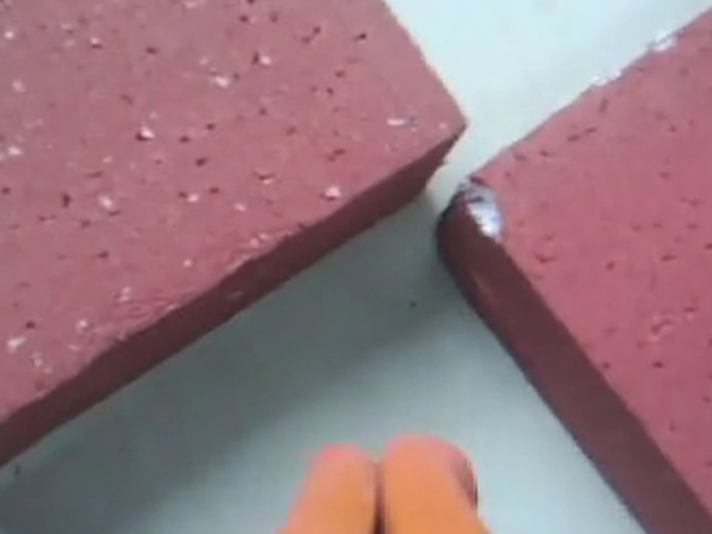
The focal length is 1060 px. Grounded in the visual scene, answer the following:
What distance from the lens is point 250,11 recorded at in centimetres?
19.1

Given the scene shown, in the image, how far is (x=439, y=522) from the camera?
0.10 meters

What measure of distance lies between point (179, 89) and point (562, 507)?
11.7cm

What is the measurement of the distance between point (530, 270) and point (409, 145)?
0.03 m

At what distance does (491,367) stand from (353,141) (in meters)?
0.07

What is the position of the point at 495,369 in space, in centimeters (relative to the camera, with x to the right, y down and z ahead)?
(3.0, 2.2, 22.9)

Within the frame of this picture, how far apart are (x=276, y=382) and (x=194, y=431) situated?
2.0 centimetres

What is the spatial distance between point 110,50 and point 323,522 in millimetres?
117

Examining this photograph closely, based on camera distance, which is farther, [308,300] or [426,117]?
[308,300]

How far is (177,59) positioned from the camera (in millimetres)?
188

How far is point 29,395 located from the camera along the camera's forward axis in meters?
0.17

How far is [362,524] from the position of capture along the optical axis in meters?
0.10

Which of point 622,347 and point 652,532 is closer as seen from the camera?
point 622,347

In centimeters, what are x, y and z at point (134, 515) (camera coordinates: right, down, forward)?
(-4.5, 5.0, 21.8)

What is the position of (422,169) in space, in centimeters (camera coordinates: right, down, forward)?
(1.3, -1.9, 20.4)

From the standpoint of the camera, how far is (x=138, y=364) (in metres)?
0.21

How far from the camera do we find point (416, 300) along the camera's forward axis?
23.1cm

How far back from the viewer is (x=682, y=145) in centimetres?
19.7

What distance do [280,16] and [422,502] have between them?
0.12m

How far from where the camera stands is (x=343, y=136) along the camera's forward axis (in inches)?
7.42
